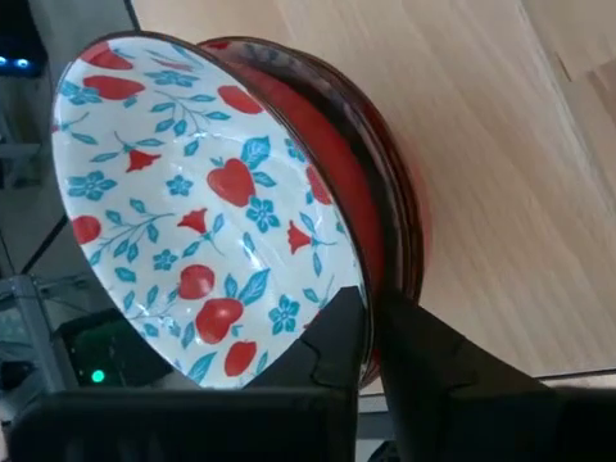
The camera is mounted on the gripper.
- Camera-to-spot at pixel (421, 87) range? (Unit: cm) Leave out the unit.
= 15.4
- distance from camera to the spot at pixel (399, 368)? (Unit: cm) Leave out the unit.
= 8.0
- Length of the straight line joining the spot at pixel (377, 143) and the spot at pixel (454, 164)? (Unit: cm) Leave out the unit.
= 5.9
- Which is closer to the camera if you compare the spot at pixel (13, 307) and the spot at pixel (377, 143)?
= spot at pixel (377, 143)
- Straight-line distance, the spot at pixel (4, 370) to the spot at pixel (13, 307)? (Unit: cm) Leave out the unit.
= 38.3
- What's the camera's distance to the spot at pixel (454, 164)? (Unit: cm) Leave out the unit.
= 15.0
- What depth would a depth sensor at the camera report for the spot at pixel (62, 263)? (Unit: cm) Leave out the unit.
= 319.4
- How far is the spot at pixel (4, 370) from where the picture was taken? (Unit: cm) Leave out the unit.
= 264.8
